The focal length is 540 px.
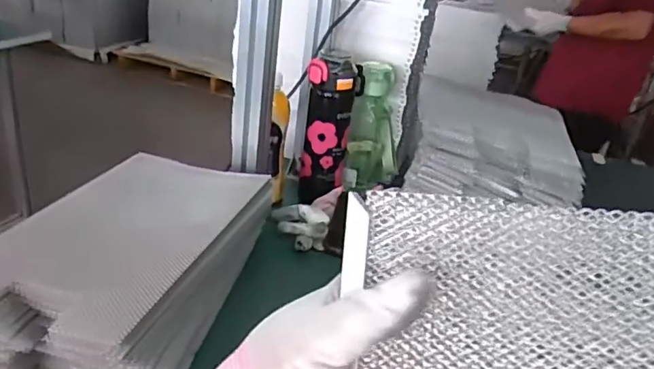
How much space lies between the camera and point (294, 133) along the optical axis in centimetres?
101.7

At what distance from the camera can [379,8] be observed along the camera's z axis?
923 millimetres

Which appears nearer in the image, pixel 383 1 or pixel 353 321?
pixel 353 321

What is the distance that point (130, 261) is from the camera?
2.108 ft

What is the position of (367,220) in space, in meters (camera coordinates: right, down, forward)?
(0.019, 0.017, 0.258)

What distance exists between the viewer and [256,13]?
0.695 m

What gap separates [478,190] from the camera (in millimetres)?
714

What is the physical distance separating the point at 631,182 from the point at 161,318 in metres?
1.433

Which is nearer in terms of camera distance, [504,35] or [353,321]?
[353,321]

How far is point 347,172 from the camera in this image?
3.156ft

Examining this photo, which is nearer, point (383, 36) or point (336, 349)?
point (336, 349)

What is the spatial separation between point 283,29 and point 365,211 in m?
0.747

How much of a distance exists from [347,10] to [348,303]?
2.554 ft

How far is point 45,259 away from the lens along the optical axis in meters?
0.587

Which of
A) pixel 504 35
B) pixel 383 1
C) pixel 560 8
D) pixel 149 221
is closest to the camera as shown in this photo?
pixel 149 221

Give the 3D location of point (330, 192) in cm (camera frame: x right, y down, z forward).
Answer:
(0.6, 1.3, 91.7)

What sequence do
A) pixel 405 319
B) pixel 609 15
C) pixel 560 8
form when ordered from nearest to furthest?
pixel 405 319 → pixel 609 15 → pixel 560 8

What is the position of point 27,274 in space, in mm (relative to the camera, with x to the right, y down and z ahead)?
(-312, 94, 567)

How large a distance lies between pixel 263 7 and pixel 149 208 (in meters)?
0.289

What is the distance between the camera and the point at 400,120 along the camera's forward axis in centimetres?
98.6

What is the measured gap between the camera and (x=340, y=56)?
0.844 metres

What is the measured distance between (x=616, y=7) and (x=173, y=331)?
1.723m

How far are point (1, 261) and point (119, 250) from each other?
122 mm
